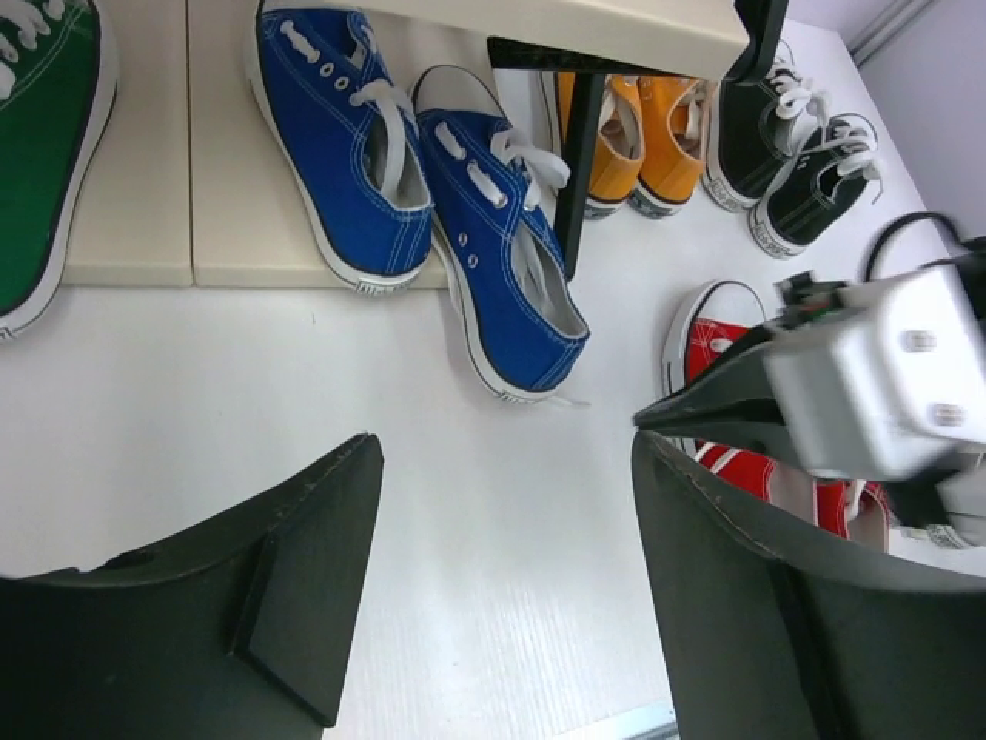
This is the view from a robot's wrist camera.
> What forward advance puts the fingertips level with the black shelf leg at (x=587, y=96)?
Options: 652 mm | 1309 mm | 2627 mm | 325 mm
325 mm
> In the left-right direction, how far is the black shelf leg at (x=587, y=96) from the fingers?
Options: right: 55 mm | left: 55 mm
right: 55 mm
> How far is the green shoe at (x=59, y=68) from where the fingertips are?
Options: 671 mm | 346 mm
346 mm
